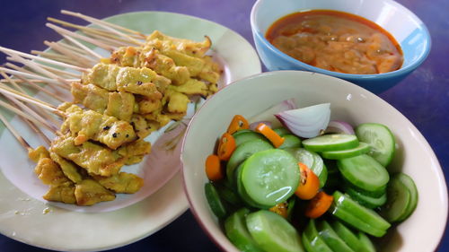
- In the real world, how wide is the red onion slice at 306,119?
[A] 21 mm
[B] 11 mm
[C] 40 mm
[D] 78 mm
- A
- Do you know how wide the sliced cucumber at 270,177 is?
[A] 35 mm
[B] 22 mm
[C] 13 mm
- A
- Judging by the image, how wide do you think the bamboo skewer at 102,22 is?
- 3 mm
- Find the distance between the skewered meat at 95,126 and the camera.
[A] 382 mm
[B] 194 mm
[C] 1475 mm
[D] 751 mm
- A
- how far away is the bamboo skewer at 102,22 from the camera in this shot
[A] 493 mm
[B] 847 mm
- A
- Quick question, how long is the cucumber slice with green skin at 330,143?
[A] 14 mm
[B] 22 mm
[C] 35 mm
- C
